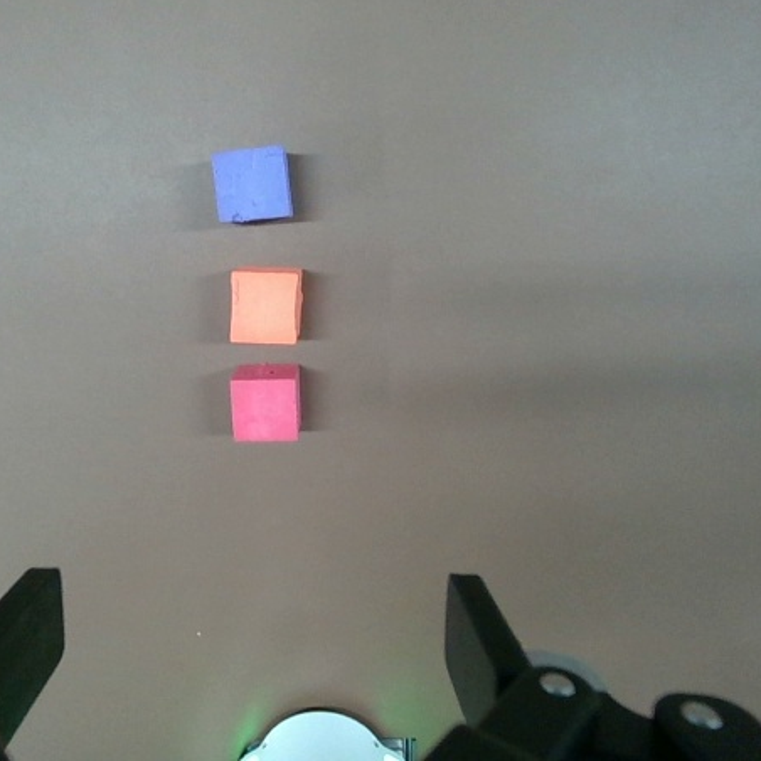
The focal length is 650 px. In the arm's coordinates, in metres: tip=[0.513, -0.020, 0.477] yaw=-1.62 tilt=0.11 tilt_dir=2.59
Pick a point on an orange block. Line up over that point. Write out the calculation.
Orange block: at (265, 307)
Where the gripper would land: (311, 338)
Gap right in the picture ≈ -0.039 m
Gap up in the picture ≈ 0.037 m
Picture right, in the arm's axes = (cos(yaw), sin(yaw)) = (cos(-1.62), sin(-1.62)) = (-0.049, -0.999)
Picture up, in the arm's axes = (-sin(yaw), cos(yaw)) = (0.999, -0.049)
Move = gap right × picture right + gap up × picture up = -0.039 × (-0.049, -0.999) + 0.037 × (0.999, -0.049) = (0.039, 0.037) m
Target = tip + move = (0.513, -0.020) + (0.039, 0.037) = (0.552, 0.017) m
Distance to move = √(0.039² + 0.037²) = 0.054 m
Lined up to begin with (within 0.02 m)? 0.054 ≥ 0.02, so no
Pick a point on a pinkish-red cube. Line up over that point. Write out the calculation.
Pinkish-red cube: at (265, 403)
Where the gripper would land: (311, 338)
Gap right in the picture ≈ -0.042 m
Gap up in the picture ≈ -0.051 m
Picture right, in the arm's axes = (cos(yaw), sin(yaw)) = (cos(-1.62), sin(-1.62)) = (-0.049, -0.999)
Picture up, in the arm's axes = (-sin(yaw), cos(yaw)) = (0.999, -0.049)
Move = gap right × picture right + gap up × picture up = -0.042 × (-0.049, -0.999) + (-0.051) × (0.999, -0.049) = (-0.049, 0.044) m
Target = tip + move = (0.513, -0.020) + (-0.049, 0.044) = (0.464, 0.024) m
Distance to move = √((-0.049)² + 0.044²) = 0.066 m
Lined up to begin with (within 0.02 m)? 0.066 ≥ 0.02, so no
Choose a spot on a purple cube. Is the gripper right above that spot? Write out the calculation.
Purple cube: at (255, 186)
Where the gripper would land: (311, 338)
Gap right in the picture ≈ -0.044 m
Gap up in the picture ≈ 0.141 m
Picture right, in the arm's axes = (cos(yaw), sin(yaw)) = (cos(-1.62), sin(-1.62)) = (-0.049, -0.999)
Picture up, in the arm's axes = (-sin(yaw), cos(yaw)) = (0.999, -0.049)
Move = gap right × picture right + gap up × picture up = -0.044 × (-0.049, -0.999) + 0.141 × (0.999, -0.049) = (0.143, 0.037) m
Target = tip + move = (0.513, -0.020) + (0.143, 0.037) = (0.656, 0.017) m
Distance to move = √(0.143² + 0.037²) = 0.148 m
Lined up (within 0.02 m)? 0.148 ≥ 0.02, so no
